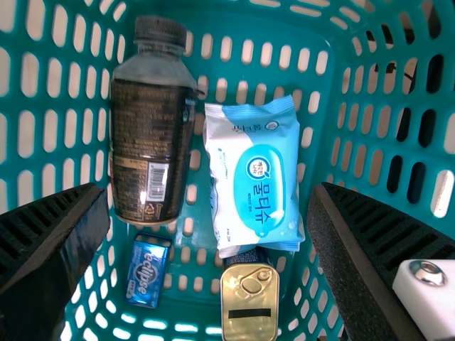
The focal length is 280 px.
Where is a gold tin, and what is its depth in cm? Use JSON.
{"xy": [249, 302], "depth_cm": 27.2}
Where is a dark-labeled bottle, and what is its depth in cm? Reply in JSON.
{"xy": [151, 136], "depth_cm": 20.9}
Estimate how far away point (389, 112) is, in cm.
19.0
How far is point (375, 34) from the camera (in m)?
0.20
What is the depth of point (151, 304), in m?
0.30
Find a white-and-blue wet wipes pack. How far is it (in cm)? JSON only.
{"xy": [256, 177], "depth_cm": 23.6}
